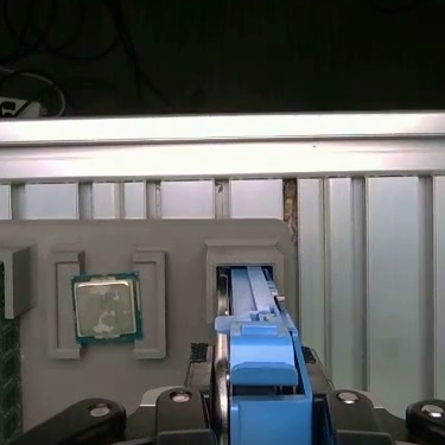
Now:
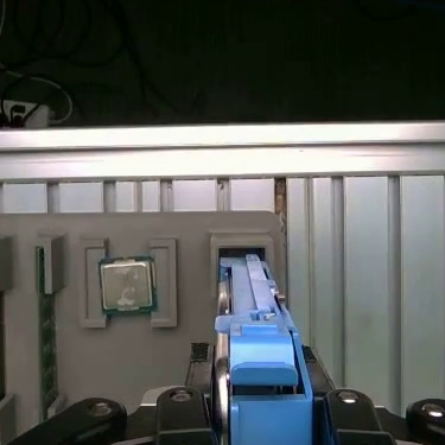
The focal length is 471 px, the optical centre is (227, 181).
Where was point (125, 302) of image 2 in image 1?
[103, 328]
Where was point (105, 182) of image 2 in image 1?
[80, 183]
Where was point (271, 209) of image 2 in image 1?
[278, 216]
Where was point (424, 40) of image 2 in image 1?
[433, 34]
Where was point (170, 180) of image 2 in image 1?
[158, 181]
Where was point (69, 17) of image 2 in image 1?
[61, 9]
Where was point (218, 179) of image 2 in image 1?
[216, 180]
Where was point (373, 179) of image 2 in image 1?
[400, 180]
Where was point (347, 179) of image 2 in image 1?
[369, 180]
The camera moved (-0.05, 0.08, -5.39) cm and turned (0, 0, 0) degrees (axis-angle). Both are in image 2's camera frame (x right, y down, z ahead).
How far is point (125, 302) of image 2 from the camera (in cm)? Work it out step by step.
In image 1: (103, 328)
Lens distortion: small
Without the rotation = (103, 328) rotated by (0, 0, 0) degrees = (103, 328)
Shift in y = 328 - 302 = 26 px
Pixels from centre = 328 - 181 = 147 px
Depth = (focal length * move down - pixels from centre * move ahead) / shift = (471 * 0.08 - 147 * (-5.39)) / 26 = (37.68 - (-792.33)) / 26 = 830.01 / 26 = 31.9 cm
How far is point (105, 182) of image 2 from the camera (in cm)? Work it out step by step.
In image 1: (80, 183)
Lens distortion: small
Without the rotation = (80, 183) rotated by (0, 0, 0) degrees = (80, 183)
Shift in x = 80 - 105 = -25 px
Pixels from centre = 80 - 227 = -147 px
Depth = (focal length * move right - pixels from centre * move ahead) / shift = (471 * (-0.05) - (-147) * (-5.39)) / (-25) = (-23.55 - 792.33) / (-25) = -815.88 / (-25) = 32.6 cm
